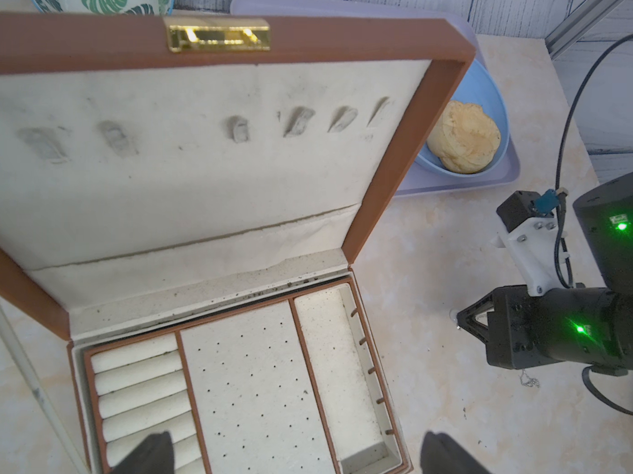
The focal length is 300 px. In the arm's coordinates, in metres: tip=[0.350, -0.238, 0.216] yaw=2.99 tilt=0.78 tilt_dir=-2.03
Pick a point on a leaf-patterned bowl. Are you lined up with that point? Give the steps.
Leaf-patterned bowl: pixel (89, 2)
Spot straight below the gripper: (233, 394)
Error right in the picture ≈ -0.158 m
Error up in the picture ≈ 0.349 m
Picture right, in the arm's axes = (cos(yaw), sin(yaw)) = (cos(2.99), sin(2.99)) = (-0.989, 0.151)
Picture up, in the arm's axes = (-sin(yaw), cos(yaw)) = (-0.151, -0.989)
Move = error right × picture right + error up × picture up = -0.158 × (-0.989, 0.151) + 0.349 × (-0.151, -0.989) = (0.104, -0.369) m
Goal = tip + move = (0.350, -0.238) + (0.104, -0.369) = (0.454, -0.607) m
Length of the move = √(0.104² + (-0.369)²) = 0.383 m
Lined up (within 0.02 m)? 0.383 ≥ 0.02, so no
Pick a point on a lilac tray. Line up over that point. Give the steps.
Lilac tray: pixel (421, 180)
Spot straight below the gripper: (233, 394)
Error right in the picture ≈ 0.234 m
Error up in the picture ≈ 0.230 m
Picture right, in the arm's axes = (cos(yaw), sin(yaw)) = (cos(2.99), sin(2.99)) = (-0.989, 0.151)
Picture up, in the arm's axes = (-sin(yaw), cos(yaw)) = (-0.151, -0.989)
Move = error right × picture right + error up × picture up = 0.234 × (-0.989, 0.151) + 0.230 × (-0.151, -0.989) = (-0.266, -0.192) m
Goal = tip + move = (0.350, -0.238) + (-0.266, -0.192) = (0.084, -0.430) m
Length of the move = √((-0.266)² + (-0.192)²) = 0.328 m
Lined up before the move (within 0.02 m)? 0.328 ≥ 0.02, so no
